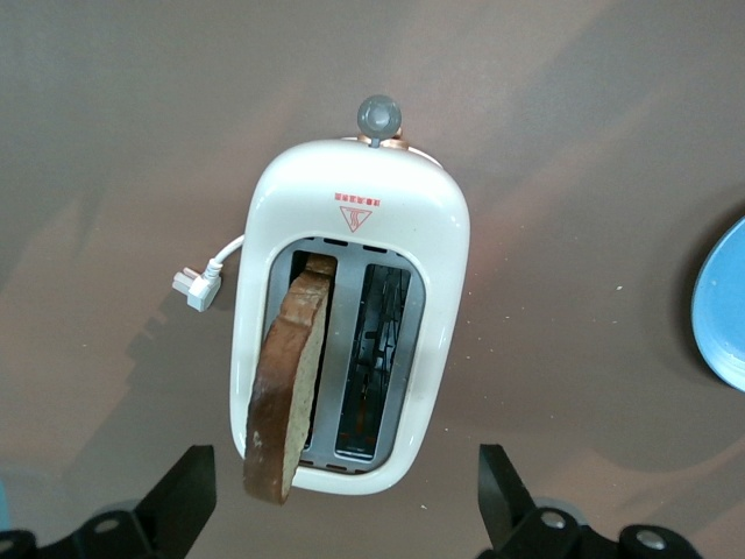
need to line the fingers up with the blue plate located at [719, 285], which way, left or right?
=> right
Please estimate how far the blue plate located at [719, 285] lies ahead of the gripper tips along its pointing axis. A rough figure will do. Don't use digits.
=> nine inches
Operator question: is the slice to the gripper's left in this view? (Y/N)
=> Y
